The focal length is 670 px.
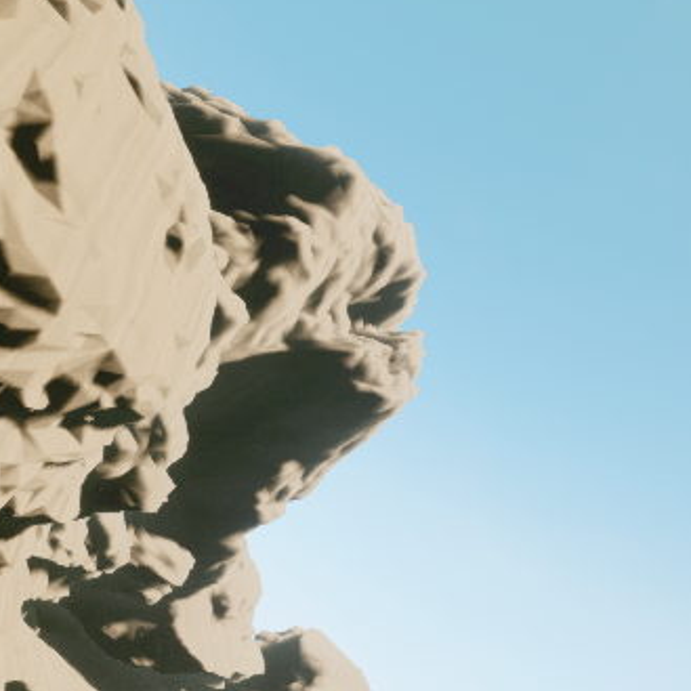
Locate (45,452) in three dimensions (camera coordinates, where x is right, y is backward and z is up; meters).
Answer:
(-7.42, -15.39, -2.63)

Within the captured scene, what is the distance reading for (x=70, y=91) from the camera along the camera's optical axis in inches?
571

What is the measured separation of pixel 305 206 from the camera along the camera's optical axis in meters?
38.2

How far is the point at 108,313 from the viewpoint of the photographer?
1512 centimetres

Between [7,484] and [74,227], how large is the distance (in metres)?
6.20

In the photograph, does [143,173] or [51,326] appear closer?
[51,326]

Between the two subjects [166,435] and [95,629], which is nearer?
[166,435]

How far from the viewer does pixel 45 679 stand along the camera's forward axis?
33.2m

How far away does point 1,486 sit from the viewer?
47.4 ft

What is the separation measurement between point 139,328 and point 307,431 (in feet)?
104

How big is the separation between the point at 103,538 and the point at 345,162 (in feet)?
83.5

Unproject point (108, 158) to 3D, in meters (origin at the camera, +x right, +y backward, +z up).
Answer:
(-5.87, -15.99, 4.55)

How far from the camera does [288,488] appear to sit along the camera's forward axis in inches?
2008

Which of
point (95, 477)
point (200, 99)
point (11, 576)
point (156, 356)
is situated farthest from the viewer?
point (200, 99)

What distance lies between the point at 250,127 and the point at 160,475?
2149 cm

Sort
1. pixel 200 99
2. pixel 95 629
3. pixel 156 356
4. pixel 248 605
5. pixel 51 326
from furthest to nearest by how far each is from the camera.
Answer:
pixel 248 605 → pixel 95 629 → pixel 200 99 → pixel 156 356 → pixel 51 326

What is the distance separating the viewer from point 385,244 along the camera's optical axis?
153ft

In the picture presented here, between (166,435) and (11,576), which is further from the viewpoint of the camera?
(166,435)

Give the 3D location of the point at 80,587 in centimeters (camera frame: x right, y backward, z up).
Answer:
(-1983, -4650, -1804)

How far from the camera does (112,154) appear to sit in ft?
53.1

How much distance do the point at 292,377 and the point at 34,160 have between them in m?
30.2

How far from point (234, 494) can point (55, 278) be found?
36.6m

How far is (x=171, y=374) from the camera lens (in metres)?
18.4
